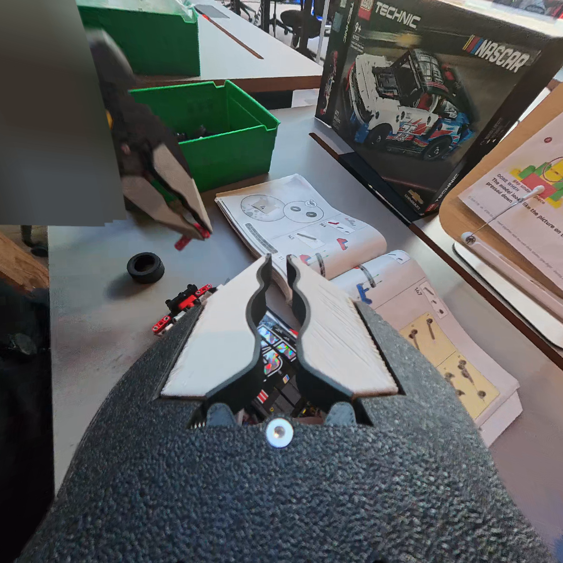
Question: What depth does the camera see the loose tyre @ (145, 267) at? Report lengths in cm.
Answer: About 35.0 cm from the camera.

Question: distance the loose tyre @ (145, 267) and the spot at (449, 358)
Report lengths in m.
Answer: Approximately 0.444 m.

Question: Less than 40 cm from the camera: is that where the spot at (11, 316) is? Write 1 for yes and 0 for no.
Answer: 1

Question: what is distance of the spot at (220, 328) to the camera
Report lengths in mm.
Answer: 84 mm or so.

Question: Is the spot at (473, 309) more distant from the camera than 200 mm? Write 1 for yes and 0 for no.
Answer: 1

